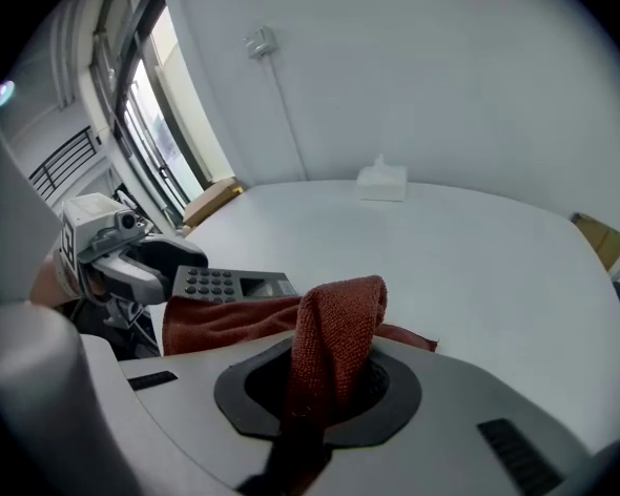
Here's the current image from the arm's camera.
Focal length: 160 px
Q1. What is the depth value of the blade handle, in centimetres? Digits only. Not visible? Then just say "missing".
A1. missing

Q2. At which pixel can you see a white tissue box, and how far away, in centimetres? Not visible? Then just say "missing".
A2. 383,181, 28.7 cm

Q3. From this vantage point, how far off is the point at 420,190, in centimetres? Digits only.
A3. 31.0

